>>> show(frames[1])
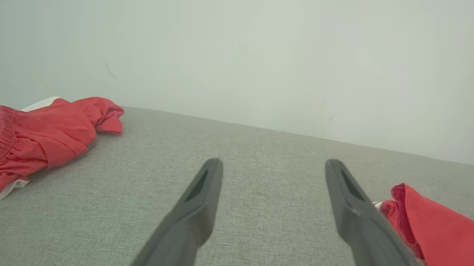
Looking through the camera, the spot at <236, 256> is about 235 mm away.
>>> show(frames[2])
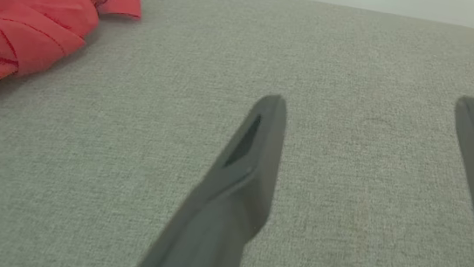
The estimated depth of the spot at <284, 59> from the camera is 346 mm.
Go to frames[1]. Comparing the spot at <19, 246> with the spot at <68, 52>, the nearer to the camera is the spot at <19, 246>.
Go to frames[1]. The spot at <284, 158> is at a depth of 394 mm.
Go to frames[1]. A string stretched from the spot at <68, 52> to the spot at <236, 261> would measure 664 mm.
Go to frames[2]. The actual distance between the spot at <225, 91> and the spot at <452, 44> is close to 238 mm.
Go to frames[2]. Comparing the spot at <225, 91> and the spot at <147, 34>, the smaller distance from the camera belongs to the spot at <225, 91>.
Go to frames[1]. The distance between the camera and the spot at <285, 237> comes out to 257 mm.
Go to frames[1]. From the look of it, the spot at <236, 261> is 232 mm from the camera.
